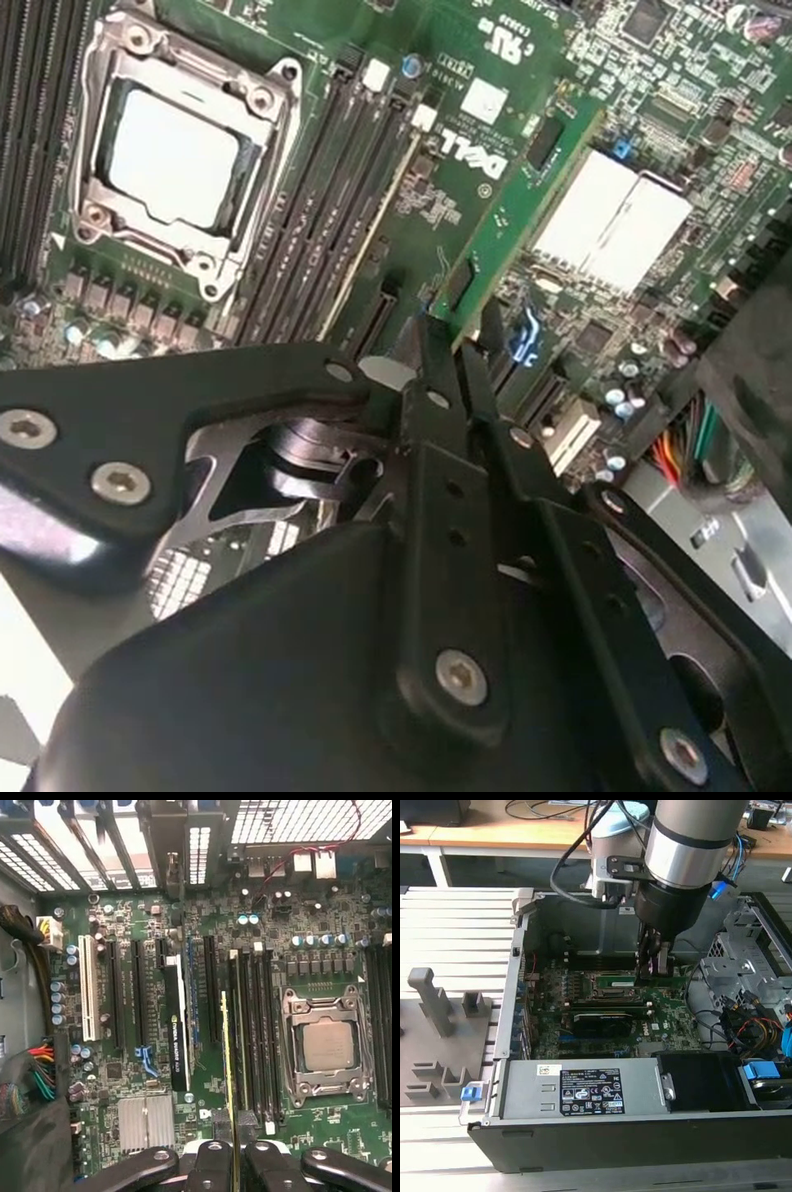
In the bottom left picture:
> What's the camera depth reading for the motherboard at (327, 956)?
The depth is 28.1 centimeters.
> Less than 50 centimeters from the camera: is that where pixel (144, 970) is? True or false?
True
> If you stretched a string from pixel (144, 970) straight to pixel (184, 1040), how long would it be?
That's roughly 9.4 centimeters.
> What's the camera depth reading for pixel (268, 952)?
Roughly 26.7 centimeters from the viewpoint.
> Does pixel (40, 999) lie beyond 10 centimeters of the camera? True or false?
True
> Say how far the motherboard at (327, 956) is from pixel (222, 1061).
Just about 13.1 centimeters.
